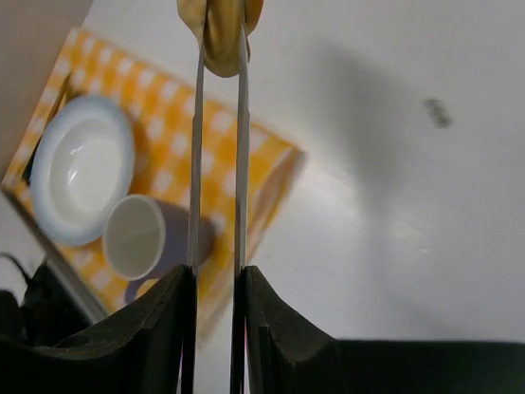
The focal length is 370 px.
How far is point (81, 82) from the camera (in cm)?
56.0
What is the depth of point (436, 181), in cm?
32.0
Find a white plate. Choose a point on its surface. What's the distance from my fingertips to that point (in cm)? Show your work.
Where the fingertips would meet: pixel (215, 273), depth: about 14.9 cm
White plate: pixel (81, 176), depth: about 53.0 cm
Forward = object depth - fingertip depth = 53.0 - 14.9 = 38.1 cm
Right of the fingertips: about -20.6 cm
Down from the fingertips: about -8.9 cm
Distance = sqrt(forward^2 + right^2 + down^2) = sqrt(38.1^2 + (-20.6)^2 + (-8.9)^2) = 44.2 cm
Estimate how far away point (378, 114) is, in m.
0.350
